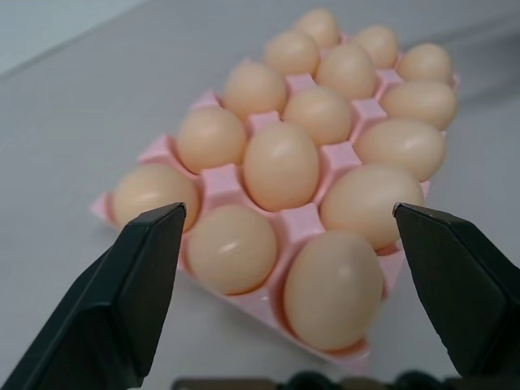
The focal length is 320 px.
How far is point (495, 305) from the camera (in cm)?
6.1
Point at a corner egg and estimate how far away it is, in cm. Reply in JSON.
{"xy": [334, 287], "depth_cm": 11.4}
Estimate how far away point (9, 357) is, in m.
0.132
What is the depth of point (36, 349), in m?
0.053
